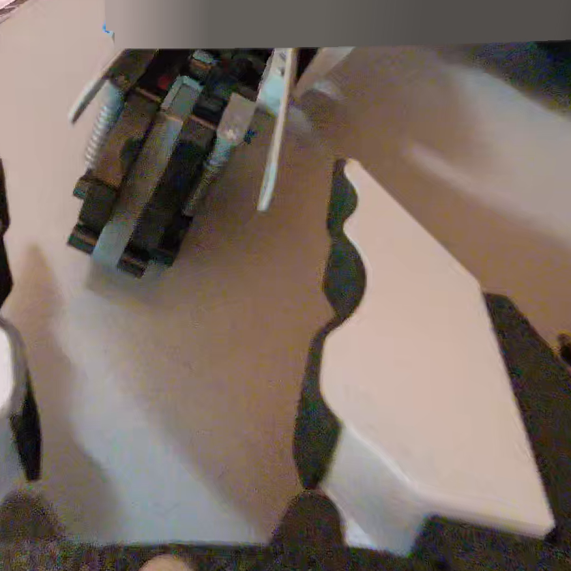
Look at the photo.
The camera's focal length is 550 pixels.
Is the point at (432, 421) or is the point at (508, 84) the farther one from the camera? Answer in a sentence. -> My answer is the point at (508, 84).
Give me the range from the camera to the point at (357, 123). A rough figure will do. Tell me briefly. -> Close to 27 centimetres.
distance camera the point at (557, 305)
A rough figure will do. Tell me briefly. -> Maybe 27 centimetres.
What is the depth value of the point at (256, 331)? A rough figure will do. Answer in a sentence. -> Its depth is about 19 centimetres.
